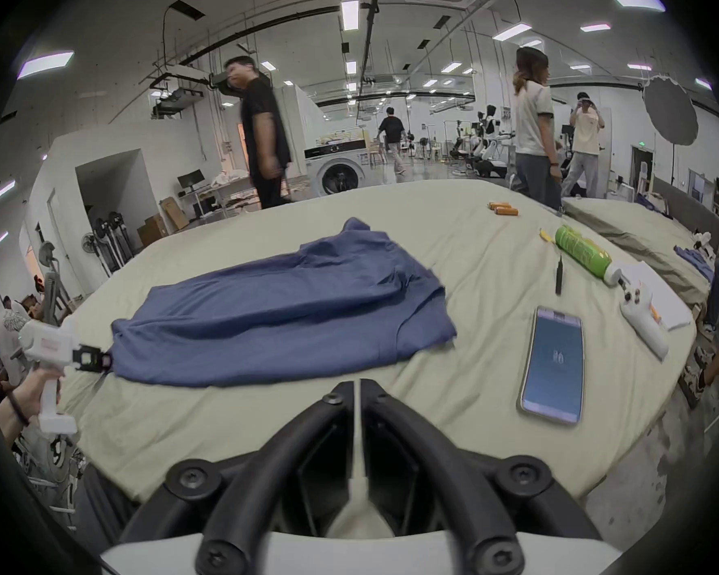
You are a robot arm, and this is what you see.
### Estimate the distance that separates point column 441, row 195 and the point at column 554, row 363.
~0.7 meters

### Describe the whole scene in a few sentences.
A blue garment lies on a bed-like surface covered with a pale green sheet, with a phone, a green bottle and a few small items to its right. A dark gripper is in the foreground, and a hand holds a white device at the left edge. Behind the surface is a large, brightly lit room with several people and a front-loading washing machine.

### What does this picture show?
It shows a gripper's view of a blue garment on a pale green sheet in a large indoor workspace with people in the background.

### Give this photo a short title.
Blue garment on a pale green sheet

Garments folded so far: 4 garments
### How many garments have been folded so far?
4 garments

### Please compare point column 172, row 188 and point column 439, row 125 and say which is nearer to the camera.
point column 172, row 188

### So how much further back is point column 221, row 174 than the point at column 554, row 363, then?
~1.8 meters

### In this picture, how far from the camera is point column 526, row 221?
~0.5 meters

